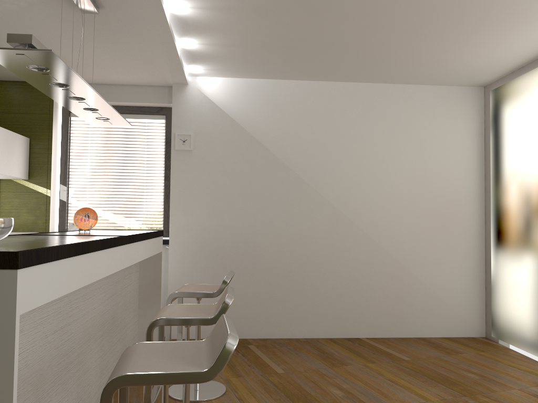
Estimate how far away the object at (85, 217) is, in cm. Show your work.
Endpoints: (73, 219), (97, 219)
Physical size ≈ 19.2 cm
Size in pixels = 97 - 73 = 24 px
Focal length ≈ 470 px
Distance = focal length * physical size / size in pixels = 470 * 19.2 / 24 = 376.0 cm
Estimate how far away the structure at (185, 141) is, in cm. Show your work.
Endpoints: (175, 141), (193, 141)
Physical size ≈ 18.7 cm
Size in pixels = 193 - 175 = 18 px
Distance = focal length * physical size / size in pixels = 470 * 18.7 / 18 = 488.3 cm
